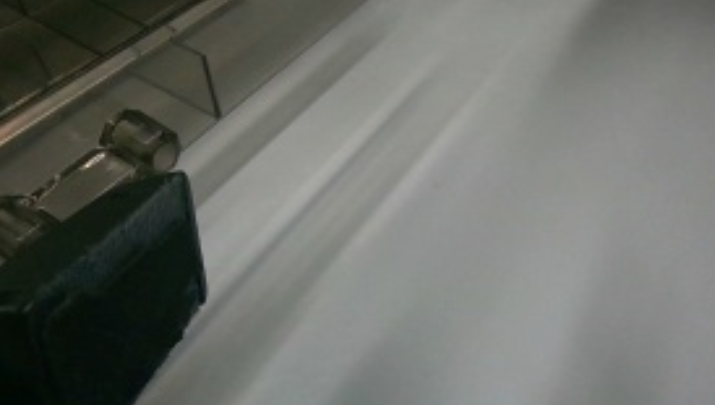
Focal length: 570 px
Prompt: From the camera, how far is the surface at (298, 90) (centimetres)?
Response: 19.0 centimeters

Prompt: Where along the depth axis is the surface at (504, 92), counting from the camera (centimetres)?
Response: 18.3 centimeters

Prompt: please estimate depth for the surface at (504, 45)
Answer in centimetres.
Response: 20.1 centimeters

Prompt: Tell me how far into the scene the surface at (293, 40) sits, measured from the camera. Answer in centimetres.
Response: 19.4 centimeters

